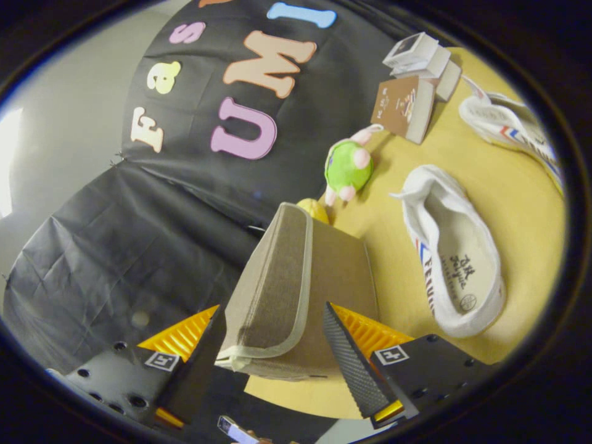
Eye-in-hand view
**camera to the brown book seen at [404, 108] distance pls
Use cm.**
That's 32.0 centimetres.

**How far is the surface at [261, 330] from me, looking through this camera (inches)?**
About 5.0 inches.

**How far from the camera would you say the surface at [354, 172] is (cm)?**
It's 42.0 centimetres away.

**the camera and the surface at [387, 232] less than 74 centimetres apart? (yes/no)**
yes

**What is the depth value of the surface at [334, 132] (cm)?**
Close to 76.6 centimetres.

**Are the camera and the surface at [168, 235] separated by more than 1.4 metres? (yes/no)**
no

